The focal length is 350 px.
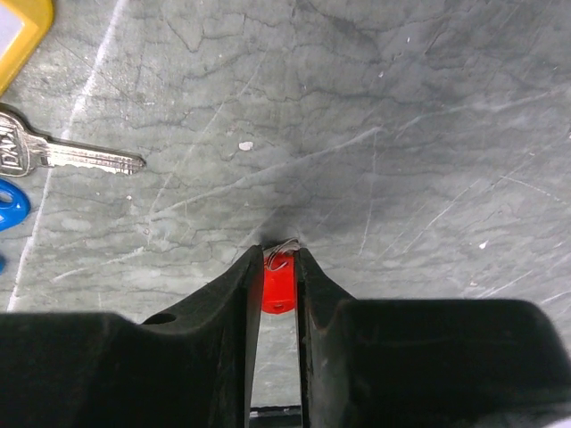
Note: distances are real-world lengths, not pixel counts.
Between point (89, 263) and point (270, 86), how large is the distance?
0.357 feet

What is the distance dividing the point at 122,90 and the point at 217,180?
0.138 ft

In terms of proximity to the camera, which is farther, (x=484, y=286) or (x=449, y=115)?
(x=484, y=286)

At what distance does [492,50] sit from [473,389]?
0.11m

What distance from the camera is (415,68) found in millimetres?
109

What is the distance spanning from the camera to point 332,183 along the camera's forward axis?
137mm

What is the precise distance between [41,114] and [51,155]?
1.4 centimetres

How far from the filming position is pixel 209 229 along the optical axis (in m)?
0.14

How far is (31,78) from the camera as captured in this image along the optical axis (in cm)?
9.6

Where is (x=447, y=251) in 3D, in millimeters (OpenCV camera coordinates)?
(79, 20, 178)

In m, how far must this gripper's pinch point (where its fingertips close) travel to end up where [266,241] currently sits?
0.01

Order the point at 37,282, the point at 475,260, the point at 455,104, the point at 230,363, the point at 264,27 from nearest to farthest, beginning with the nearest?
the point at 230,363, the point at 264,27, the point at 455,104, the point at 37,282, the point at 475,260

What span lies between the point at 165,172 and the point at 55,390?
0.10 meters

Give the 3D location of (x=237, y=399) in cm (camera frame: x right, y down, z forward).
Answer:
(-1.3, 4.3, 8.0)

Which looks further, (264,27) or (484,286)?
(484,286)

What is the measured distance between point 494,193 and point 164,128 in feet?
0.45

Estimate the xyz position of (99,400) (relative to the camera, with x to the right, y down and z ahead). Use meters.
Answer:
(-0.017, 0.017, 0.030)

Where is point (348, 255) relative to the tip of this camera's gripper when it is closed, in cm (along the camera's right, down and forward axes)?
(3.0, 0.4, 2.0)

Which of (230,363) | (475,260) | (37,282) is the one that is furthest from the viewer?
(475,260)

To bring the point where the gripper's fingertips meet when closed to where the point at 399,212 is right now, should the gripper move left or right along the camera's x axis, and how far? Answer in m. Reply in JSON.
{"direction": "right", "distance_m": 0.050}

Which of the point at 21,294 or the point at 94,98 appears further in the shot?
the point at 21,294

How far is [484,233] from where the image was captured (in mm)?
172

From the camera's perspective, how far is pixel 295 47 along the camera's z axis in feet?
0.33

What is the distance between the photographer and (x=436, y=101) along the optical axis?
0.12 m

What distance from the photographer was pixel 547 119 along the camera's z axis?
5.13 inches

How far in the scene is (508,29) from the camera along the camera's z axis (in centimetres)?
10.5

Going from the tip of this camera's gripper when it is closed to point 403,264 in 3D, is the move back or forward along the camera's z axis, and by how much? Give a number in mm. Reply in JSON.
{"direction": "forward", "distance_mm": 32}
